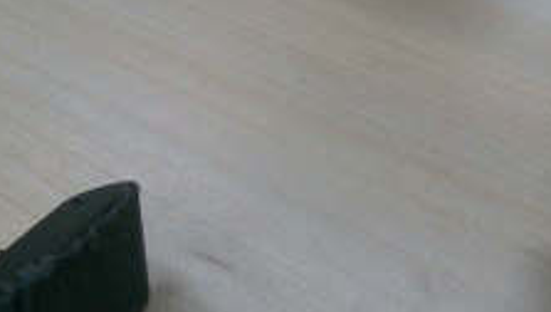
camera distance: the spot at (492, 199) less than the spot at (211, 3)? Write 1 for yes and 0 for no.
1
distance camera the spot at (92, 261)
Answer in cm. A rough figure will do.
approx. 7 cm
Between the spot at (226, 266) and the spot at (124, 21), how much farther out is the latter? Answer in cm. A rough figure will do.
approx. 4 cm
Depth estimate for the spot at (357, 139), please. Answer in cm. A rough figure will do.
approx. 12 cm
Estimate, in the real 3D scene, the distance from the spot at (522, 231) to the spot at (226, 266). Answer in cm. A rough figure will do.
approx. 6 cm
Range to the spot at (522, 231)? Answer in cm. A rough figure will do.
approx. 10 cm
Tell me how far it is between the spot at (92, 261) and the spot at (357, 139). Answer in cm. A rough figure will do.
approx. 6 cm
